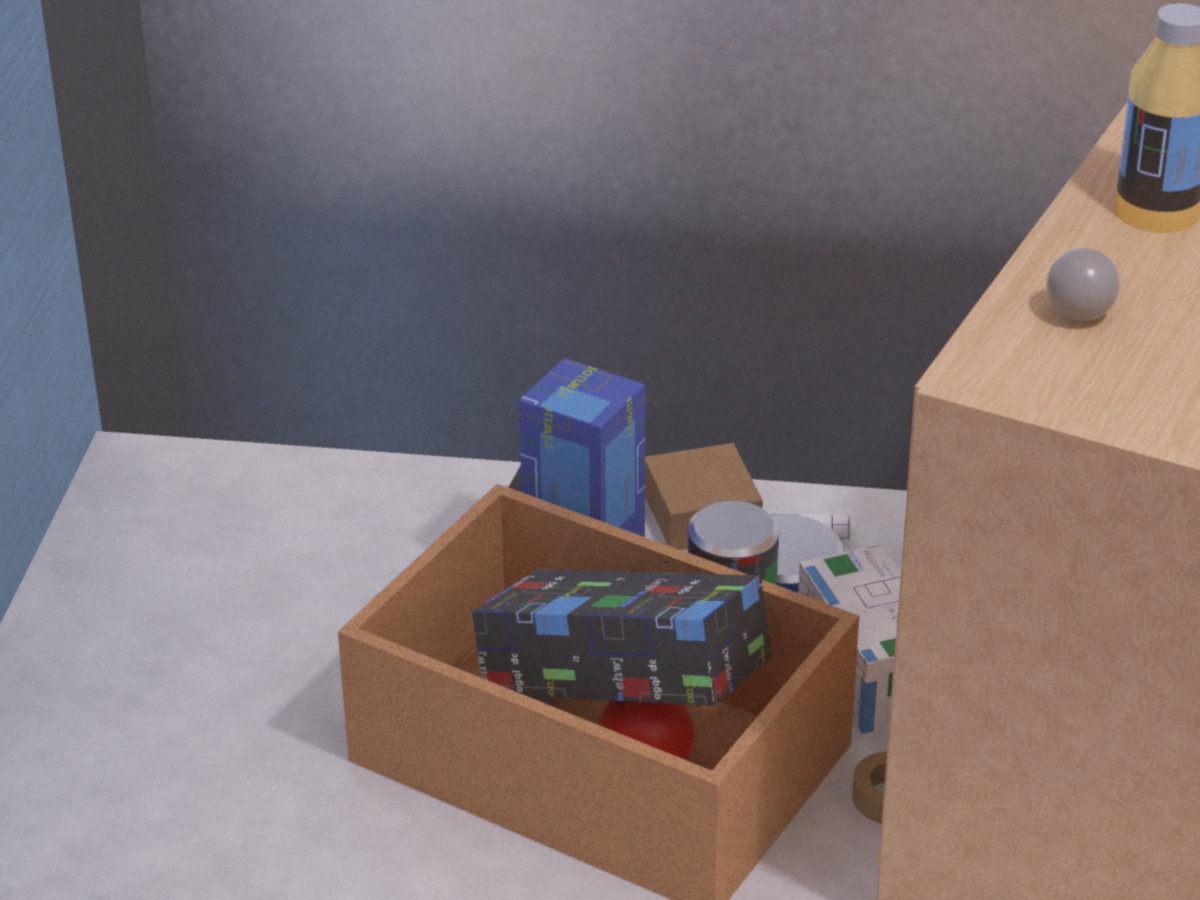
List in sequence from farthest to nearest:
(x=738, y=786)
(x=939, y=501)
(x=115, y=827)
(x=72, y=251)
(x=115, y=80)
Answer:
(x=115, y=80)
(x=72, y=251)
(x=115, y=827)
(x=738, y=786)
(x=939, y=501)

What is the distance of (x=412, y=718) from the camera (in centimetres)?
182.5

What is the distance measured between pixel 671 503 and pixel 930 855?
46.4 centimetres

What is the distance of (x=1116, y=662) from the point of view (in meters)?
1.541

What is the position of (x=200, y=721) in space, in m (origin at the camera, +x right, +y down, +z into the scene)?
(-0.291, 0.198, 1.926)

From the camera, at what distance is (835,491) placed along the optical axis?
214.8cm

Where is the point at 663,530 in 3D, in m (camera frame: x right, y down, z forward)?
(0.050, 0.064, 2.096)

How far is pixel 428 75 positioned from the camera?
2.328 metres

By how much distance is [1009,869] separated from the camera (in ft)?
5.478

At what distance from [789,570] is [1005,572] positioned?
18.66 inches

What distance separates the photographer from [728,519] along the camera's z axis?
191.7 centimetres

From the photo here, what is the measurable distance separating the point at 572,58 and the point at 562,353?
12.17 inches

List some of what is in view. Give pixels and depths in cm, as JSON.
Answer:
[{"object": "ball", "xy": [1083, 284], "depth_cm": 153.7}, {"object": "box", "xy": [694, 486], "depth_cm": 209.2}]

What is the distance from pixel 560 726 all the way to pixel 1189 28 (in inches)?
23.59

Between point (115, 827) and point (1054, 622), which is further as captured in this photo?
point (115, 827)

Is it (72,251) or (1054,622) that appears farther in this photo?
(72,251)

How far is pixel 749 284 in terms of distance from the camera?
7.904ft

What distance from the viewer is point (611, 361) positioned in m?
2.479
